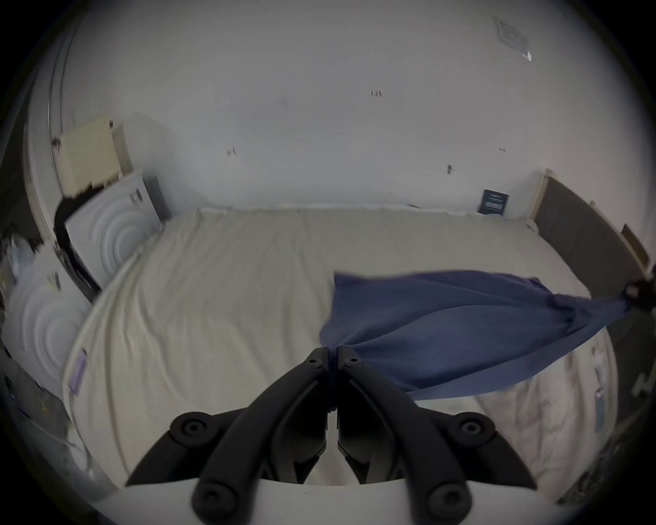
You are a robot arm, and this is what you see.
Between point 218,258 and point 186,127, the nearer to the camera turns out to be point 218,258.
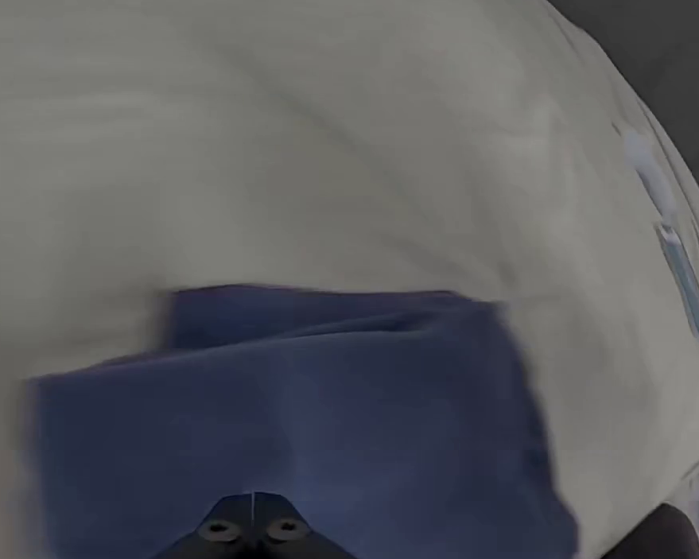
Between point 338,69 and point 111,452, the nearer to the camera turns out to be point 111,452.
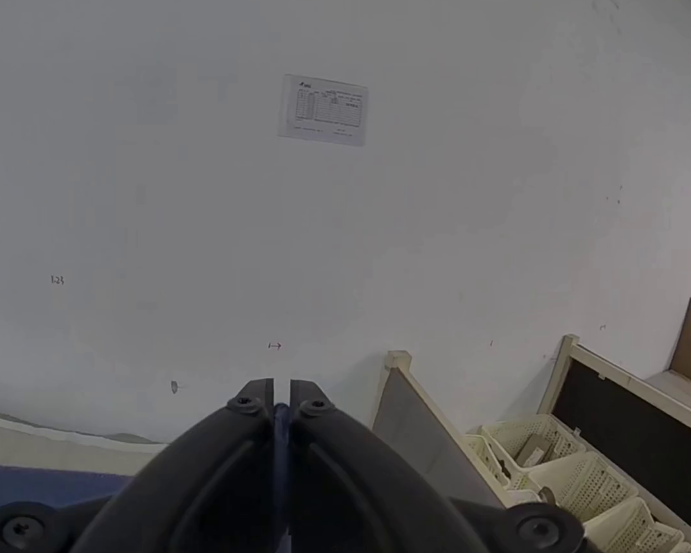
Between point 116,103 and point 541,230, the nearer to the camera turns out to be point 116,103.
